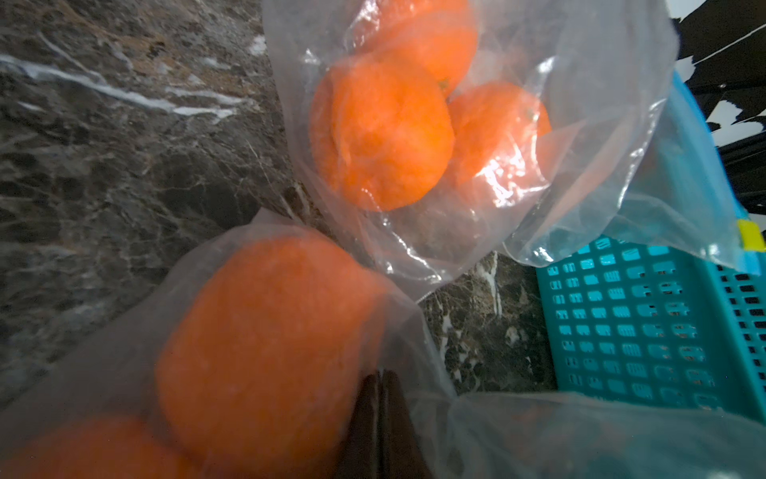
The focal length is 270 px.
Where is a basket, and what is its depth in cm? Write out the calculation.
Pixel: (655, 320)
Edges: (643, 404), (665, 247)
Span in pixels = √((665 − 643)² + (404 − 247)²) = 159 px
Actual span ≈ 8.3 cm
Depth = focal length × actual span ÷ span in pixels = 270 × 8.3 ÷ 159 = 14.1 cm
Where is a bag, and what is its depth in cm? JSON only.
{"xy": [411, 198], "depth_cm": 11.9}
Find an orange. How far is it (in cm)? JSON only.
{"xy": [381, 133], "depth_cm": 10.4}
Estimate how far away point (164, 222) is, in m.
0.113
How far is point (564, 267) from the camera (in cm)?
20.3
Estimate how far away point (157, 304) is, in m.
0.104
